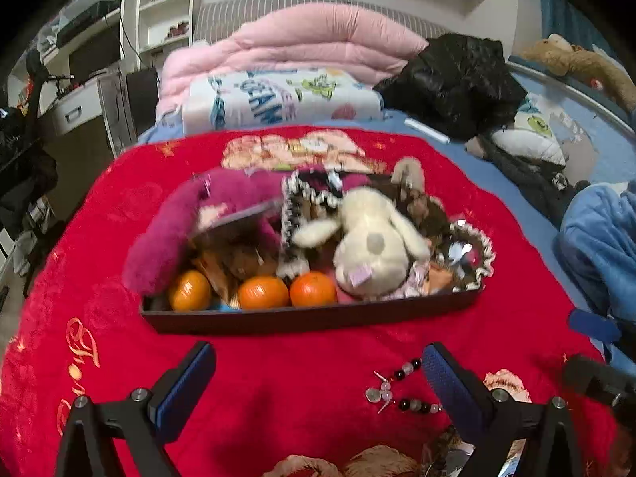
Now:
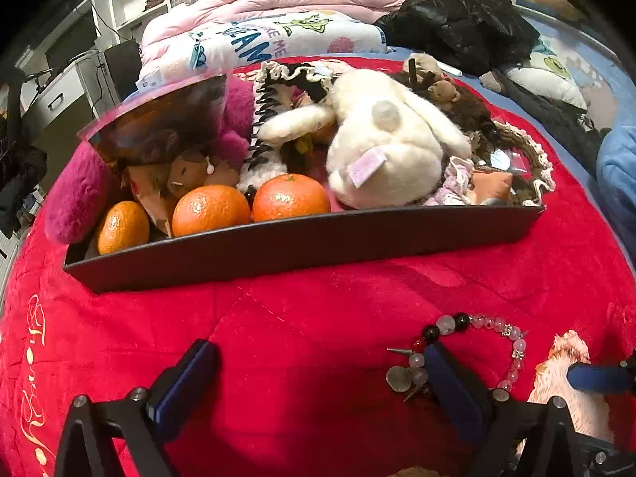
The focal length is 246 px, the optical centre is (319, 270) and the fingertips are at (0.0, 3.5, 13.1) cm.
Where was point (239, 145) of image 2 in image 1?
[275, 239]
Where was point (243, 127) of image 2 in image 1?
[273, 218]
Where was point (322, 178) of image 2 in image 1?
[330, 270]
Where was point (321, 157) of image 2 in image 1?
[330, 252]
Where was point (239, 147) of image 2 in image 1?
[275, 241]
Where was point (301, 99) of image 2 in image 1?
[318, 209]
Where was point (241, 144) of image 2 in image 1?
[276, 238]
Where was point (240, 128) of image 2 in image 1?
[272, 219]
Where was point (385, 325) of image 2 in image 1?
[368, 366]
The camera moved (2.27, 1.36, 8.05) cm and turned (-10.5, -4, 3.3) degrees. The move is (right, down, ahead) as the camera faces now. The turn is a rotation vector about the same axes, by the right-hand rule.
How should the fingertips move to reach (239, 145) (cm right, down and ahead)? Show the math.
In image 1: (275, 239)
Lens distortion: too large to triangulate
Estimated depth ~ 13.8 cm
Right of the camera ~ -5.1 cm
Down from the camera ~ -8.1 cm
From the fingertips = (right, down, depth) - fingertips = (-5.1, -8.1, 13.8) - (0.0, 3.5, 13.1) = (-5.1, -11.6, 0.7) cm
Is that point where the fingertips would close? no
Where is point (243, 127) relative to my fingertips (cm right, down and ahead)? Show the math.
In image 1: (273, 218)
Lens distortion: too large to triangulate
Estimated depth ~ 15.2 cm
Right of the camera ~ -5.6 cm
Down from the camera ~ -10.5 cm
From the fingertips = (right, down, depth) - fingertips = (-5.6, -10.5, 15.2) - (0.0, 3.5, 13.1) = (-5.6, -14.0, 2.1) cm
Is that point where the fingertips would close? no
